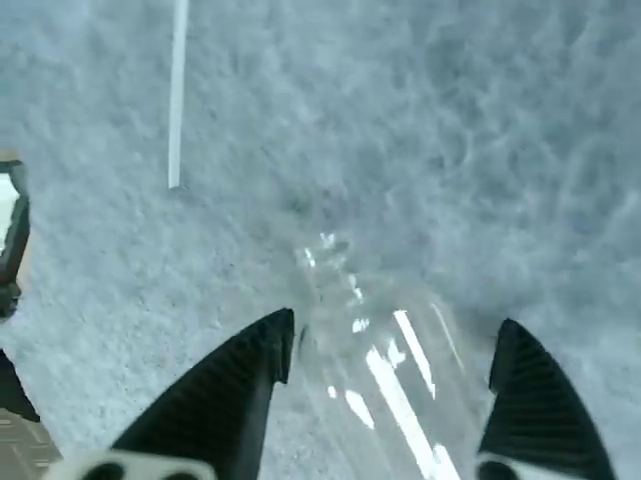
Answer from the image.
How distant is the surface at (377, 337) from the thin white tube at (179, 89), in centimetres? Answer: 9.7 cm
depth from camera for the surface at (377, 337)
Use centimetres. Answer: 14.0 cm
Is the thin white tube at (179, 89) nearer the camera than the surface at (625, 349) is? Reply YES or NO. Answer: NO
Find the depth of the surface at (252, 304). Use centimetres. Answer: 15.5 cm
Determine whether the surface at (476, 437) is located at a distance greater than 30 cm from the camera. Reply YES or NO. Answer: NO
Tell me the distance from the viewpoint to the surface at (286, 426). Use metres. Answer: 0.168 m
